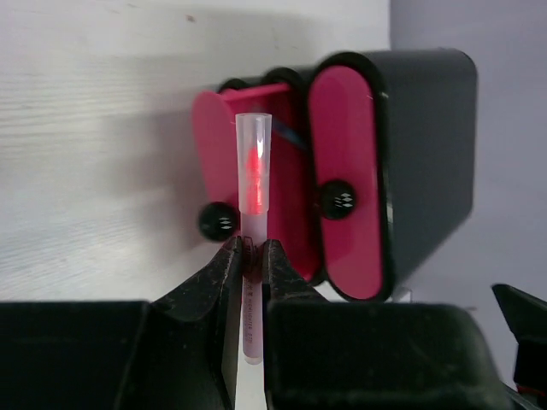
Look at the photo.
Operator: Measure point [114, 90] to point [287, 219], straight line.
1) 0.408 meters
2) 0.122 meters
3) 0.182 meters
4) 0.273 meters
Robot: 3)
Operator: Measure point [314, 87] to point [264, 64], straight line.
1) 0.115 meters
2) 0.229 meters
3) 0.324 meters
4) 0.162 meters
Robot: 4)
Operator: Measure point [281, 27] to point [108, 255], straight line.
1) 0.143 meters
2) 1.467 meters
3) 0.311 meters
4) 0.675 meters
Robot: 3)
Operator: nearer the camera? point [314, 87] or point [264, 64]
1) point [314, 87]
2) point [264, 64]
Robot: 1)
